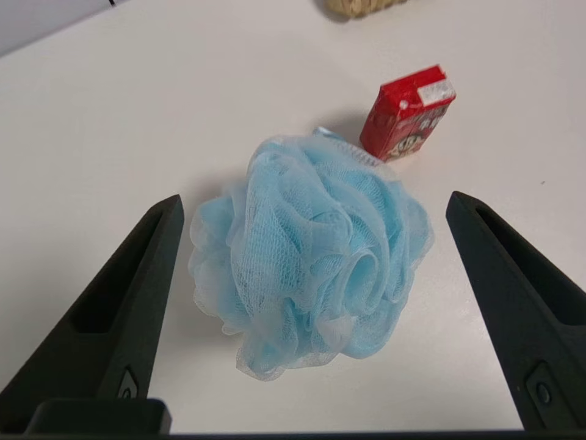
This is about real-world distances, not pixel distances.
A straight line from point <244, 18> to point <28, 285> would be 34.8cm long.
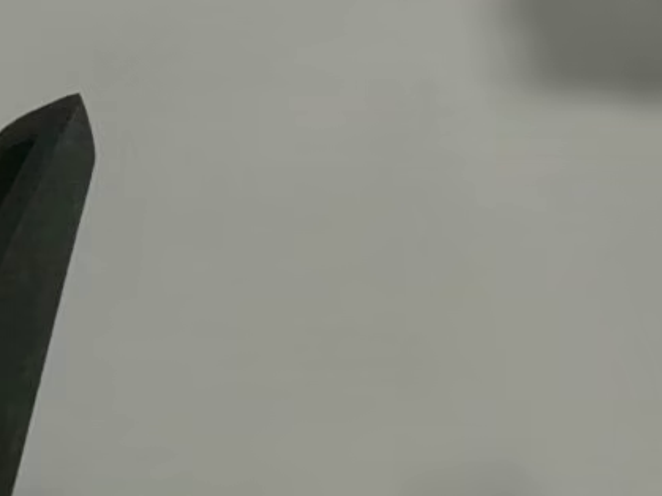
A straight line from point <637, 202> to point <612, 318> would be 4.4cm long.
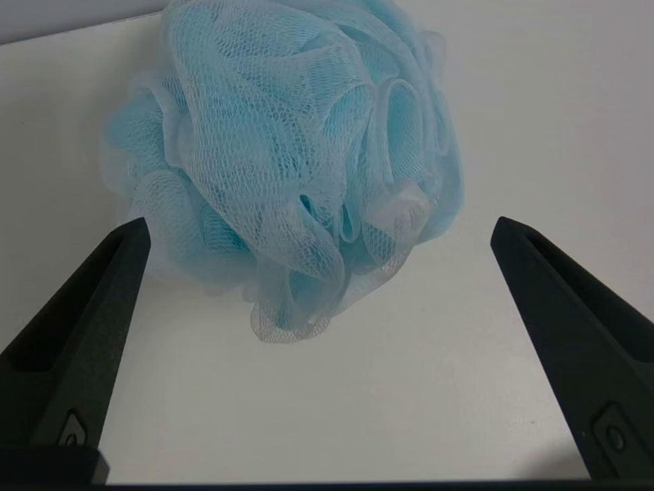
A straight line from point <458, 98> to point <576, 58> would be 7.2cm long.
